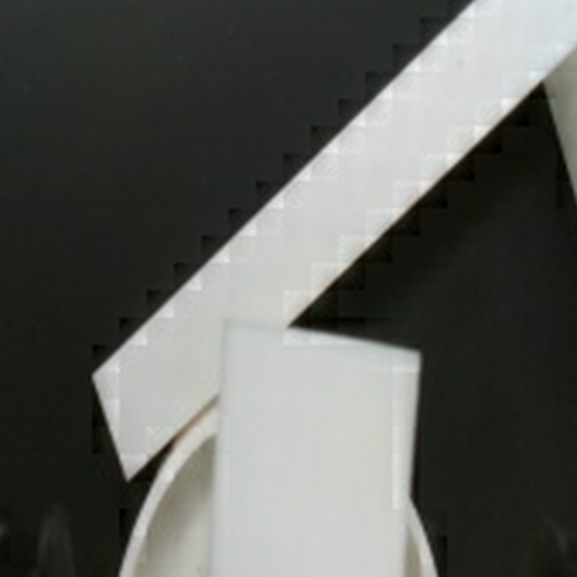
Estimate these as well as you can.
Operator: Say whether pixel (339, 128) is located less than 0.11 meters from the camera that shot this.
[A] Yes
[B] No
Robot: [B]
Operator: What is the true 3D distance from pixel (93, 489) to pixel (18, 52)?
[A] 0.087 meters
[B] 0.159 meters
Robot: [A]
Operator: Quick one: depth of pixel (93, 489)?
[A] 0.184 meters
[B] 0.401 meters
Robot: [A]
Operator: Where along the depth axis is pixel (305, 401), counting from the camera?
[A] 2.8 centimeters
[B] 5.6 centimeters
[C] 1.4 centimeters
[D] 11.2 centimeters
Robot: [D]
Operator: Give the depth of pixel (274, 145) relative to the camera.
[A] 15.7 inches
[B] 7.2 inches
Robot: [B]
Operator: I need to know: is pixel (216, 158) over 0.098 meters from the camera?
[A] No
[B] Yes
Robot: [B]
